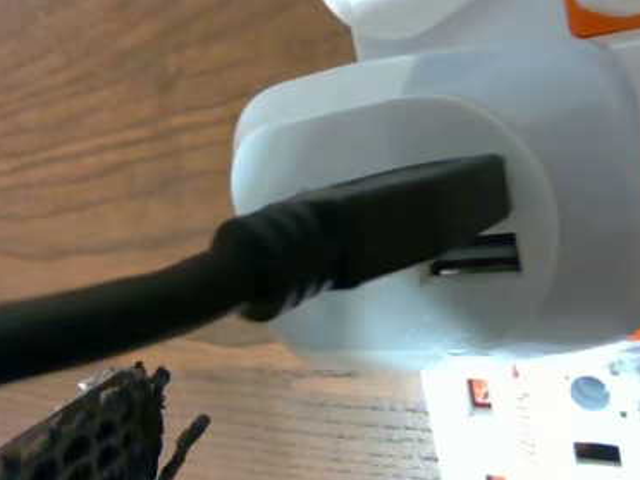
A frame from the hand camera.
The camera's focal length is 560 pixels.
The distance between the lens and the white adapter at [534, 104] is 7.1 cm.
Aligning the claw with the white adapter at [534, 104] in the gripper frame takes 1.7 cm to the right and 5.2 cm up.
